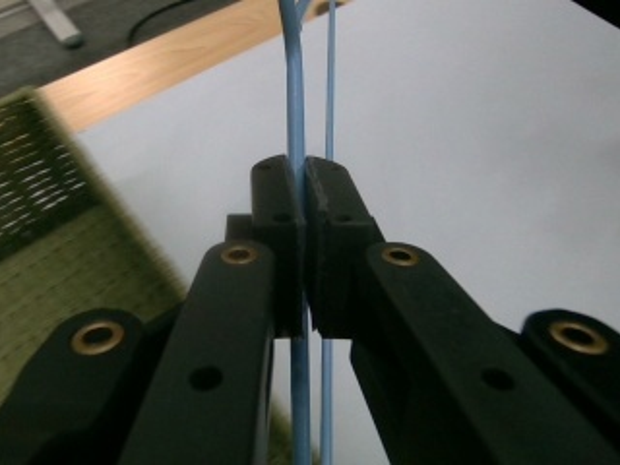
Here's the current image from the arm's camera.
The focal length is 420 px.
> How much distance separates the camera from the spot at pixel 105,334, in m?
0.064
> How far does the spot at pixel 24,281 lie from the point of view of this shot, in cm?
29.5
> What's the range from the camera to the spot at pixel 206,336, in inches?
2.4
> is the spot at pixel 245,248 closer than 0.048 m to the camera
Nope.
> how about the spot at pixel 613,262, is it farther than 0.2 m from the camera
Yep.
